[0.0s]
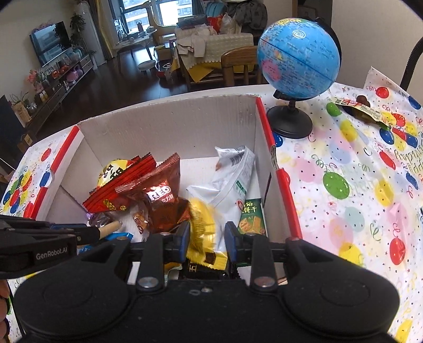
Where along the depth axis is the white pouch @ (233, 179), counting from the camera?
9.0 in
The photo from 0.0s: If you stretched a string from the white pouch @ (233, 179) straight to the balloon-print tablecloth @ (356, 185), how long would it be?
8.3 in
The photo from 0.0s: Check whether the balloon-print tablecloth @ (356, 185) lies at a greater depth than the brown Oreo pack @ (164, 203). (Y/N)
Y
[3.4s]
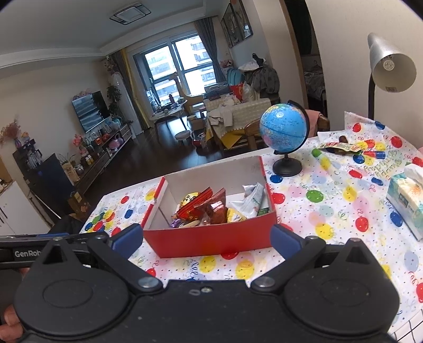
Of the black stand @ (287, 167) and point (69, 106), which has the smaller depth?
the black stand @ (287, 167)
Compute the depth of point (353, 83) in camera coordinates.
28.0 in
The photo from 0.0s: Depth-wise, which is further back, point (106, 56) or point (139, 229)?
point (106, 56)
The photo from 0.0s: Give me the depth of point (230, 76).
26.9 in
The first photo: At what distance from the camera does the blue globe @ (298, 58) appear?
7.9 in
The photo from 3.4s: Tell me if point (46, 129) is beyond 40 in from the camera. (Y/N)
Y
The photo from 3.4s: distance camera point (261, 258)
14.4 in
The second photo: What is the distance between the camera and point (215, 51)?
156.6 in
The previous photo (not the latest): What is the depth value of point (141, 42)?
96.6 in
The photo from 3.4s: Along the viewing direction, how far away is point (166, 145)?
132.7 in
